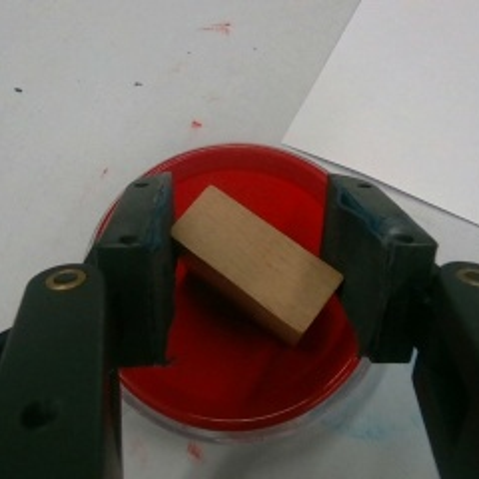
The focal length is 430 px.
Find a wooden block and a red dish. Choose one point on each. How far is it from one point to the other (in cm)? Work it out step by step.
Wooden block: pixel (246, 258), depth ≈ 8.8 cm
Red dish: pixel (240, 384), depth ≈ 10.1 cm
Gap across the image ≈ 3.0 cm
Depth gap = 10.1 - 8.8 = 1.3 cm
Total distance = √(gap across the image² + depth gap²) = √(3.0² + 1.3²) = 3.3 cm
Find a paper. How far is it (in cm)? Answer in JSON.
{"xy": [478, 102], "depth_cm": 14.1}
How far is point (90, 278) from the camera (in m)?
0.072
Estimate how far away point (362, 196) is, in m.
0.089
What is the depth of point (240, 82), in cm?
15.0
